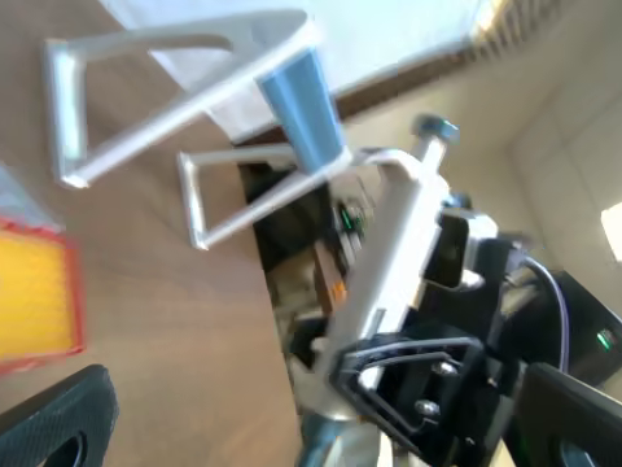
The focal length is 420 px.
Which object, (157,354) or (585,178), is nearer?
(157,354)

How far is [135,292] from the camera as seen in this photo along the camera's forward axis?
0.471 metres

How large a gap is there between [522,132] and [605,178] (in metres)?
0.978

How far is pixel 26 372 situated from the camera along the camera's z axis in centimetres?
30.5

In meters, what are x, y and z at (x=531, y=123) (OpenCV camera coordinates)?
(1.903, -0.943, 3.629)

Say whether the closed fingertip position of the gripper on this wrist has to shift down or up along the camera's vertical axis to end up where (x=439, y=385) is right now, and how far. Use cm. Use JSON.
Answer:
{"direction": "down", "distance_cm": 3.8}

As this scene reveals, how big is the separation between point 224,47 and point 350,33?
52.2cm

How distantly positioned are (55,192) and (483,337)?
381mm

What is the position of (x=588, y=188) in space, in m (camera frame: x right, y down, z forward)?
(2.082, -0.334, 3.153)

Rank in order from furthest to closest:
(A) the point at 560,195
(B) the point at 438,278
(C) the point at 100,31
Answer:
(A) the point at 560,195, (C) the point at 100,31, (B) the point at 438,278

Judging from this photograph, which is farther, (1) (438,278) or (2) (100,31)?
(2) (100,31)

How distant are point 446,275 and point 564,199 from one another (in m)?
3.779

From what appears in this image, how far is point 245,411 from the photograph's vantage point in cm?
68.8

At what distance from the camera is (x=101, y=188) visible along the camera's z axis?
46.3cm

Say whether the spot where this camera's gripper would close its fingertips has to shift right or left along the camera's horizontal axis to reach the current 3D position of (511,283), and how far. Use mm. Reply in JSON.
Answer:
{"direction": "right", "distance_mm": 115}

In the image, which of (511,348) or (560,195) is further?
(560,195)

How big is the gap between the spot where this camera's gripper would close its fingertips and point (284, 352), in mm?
987

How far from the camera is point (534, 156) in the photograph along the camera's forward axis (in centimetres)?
367.6

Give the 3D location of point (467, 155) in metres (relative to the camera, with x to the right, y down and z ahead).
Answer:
(1.429, -0.718, 3.864)

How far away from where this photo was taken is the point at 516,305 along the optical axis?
27.3 cm

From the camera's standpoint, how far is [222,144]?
999 mm

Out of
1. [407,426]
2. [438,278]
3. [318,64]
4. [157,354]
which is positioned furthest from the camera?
[157,354]

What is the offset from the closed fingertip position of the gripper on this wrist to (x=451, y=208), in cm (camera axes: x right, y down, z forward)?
(8.3, -5.1, 15.0)

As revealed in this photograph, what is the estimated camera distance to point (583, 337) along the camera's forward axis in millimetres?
253

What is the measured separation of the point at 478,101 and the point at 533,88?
44.0cm

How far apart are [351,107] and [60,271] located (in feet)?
3.128

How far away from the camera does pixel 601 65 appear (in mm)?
2805
